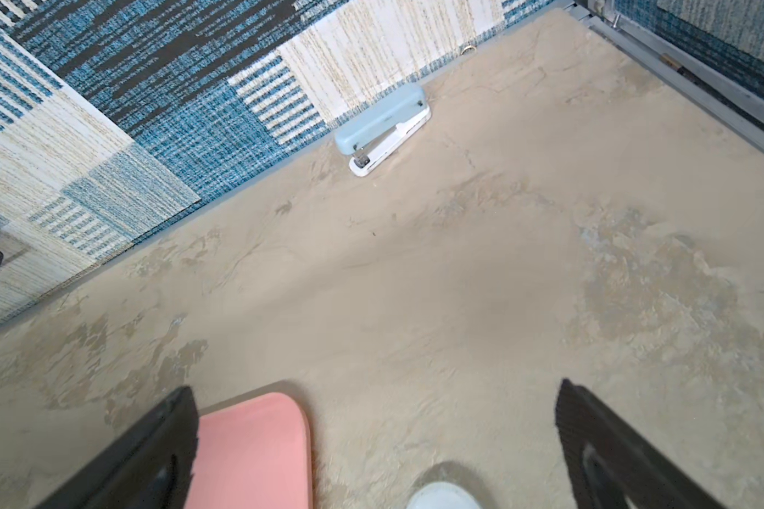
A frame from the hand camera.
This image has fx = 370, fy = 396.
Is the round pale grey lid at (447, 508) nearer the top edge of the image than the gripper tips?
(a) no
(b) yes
(a)
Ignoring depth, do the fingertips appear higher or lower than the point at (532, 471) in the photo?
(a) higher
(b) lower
(a)
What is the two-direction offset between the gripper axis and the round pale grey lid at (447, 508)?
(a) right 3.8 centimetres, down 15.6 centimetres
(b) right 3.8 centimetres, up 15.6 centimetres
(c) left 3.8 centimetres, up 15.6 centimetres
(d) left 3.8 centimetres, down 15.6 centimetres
(a)
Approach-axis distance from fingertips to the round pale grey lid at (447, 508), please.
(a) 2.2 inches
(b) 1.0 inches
(a)
